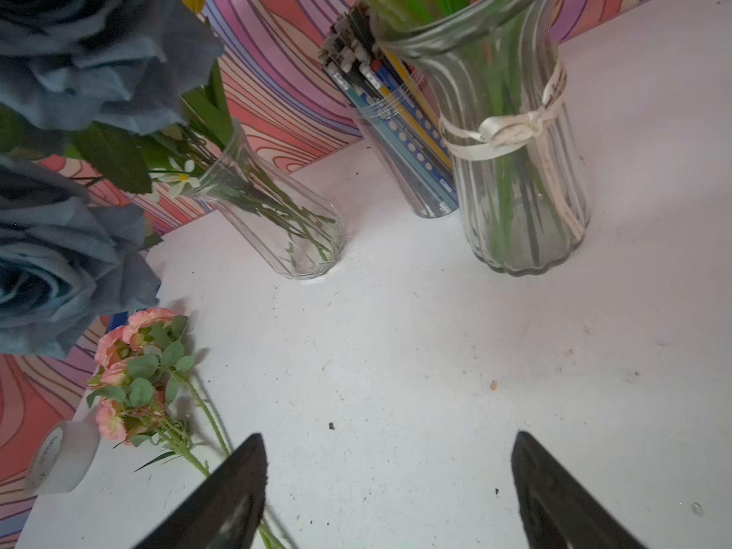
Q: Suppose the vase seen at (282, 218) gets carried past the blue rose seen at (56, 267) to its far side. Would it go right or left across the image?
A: Left
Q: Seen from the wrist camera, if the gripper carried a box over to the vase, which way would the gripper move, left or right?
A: Left
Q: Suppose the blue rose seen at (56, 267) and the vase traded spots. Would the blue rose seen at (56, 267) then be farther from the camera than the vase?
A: Yes
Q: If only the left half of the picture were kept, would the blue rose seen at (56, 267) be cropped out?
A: No
